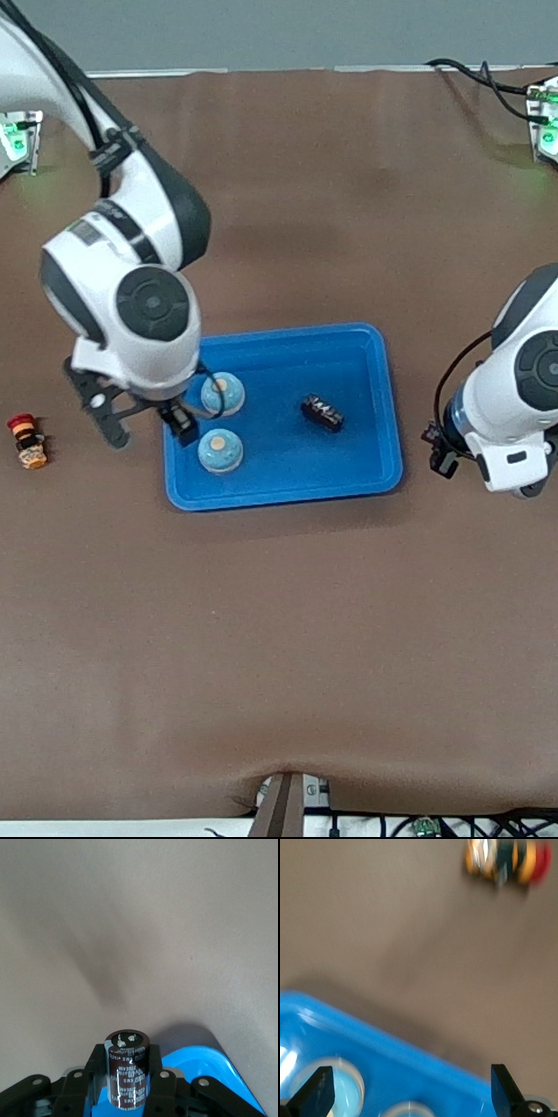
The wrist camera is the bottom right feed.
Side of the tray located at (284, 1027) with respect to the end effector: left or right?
left

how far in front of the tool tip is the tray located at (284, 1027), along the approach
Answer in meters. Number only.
0.074

